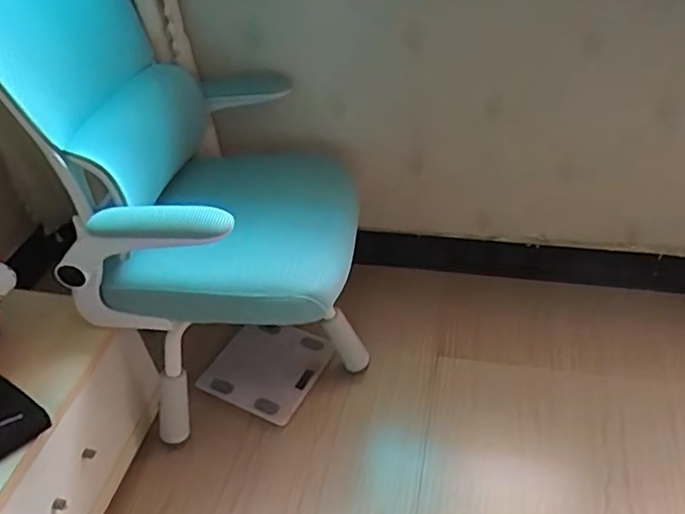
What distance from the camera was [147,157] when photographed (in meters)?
1.427

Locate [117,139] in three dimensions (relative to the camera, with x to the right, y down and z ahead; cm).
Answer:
(-53.6, -28.0, 141.6)

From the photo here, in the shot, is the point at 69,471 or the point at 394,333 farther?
the point at 394,333

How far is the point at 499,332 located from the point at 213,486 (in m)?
0.781

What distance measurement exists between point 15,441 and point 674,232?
159.4 centimetres

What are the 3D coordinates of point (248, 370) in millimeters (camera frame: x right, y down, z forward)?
(-230, 280, 1459)

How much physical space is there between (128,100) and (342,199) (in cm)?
57.8

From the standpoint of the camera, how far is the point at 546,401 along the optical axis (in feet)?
4.578

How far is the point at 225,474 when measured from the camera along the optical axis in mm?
1284

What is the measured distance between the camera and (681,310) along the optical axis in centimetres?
159.6

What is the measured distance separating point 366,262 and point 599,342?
688 millimetres

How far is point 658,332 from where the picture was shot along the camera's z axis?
5.074ft

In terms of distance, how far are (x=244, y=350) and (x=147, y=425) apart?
29.3 centimetres

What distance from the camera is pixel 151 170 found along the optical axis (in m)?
1.441

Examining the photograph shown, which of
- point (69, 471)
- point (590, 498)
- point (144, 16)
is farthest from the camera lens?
point (144, 16)

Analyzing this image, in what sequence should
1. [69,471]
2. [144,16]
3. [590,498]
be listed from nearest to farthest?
[69,471] → [590,498] → [144,16]

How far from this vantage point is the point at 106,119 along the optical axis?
1.403 metres

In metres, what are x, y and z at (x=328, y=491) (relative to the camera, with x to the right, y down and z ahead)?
(-0.028, 0.490, 1.237)

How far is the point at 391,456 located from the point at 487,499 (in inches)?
8.46

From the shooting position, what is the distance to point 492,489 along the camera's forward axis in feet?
4.112

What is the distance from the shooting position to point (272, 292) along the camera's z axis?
3.493 feet

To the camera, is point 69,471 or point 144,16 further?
point 144,16

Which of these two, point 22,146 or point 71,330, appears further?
point 22,146
